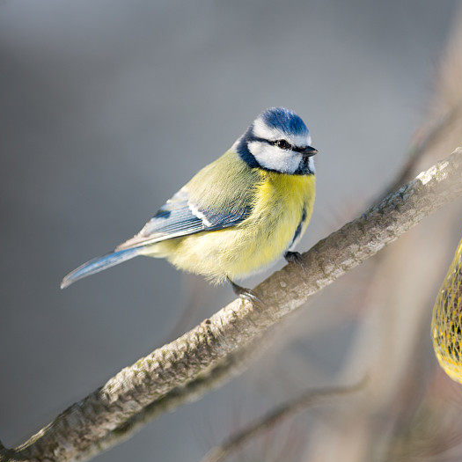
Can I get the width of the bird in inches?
Around 1.9 in across.
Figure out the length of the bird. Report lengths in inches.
Somewhere around 4.7 in.
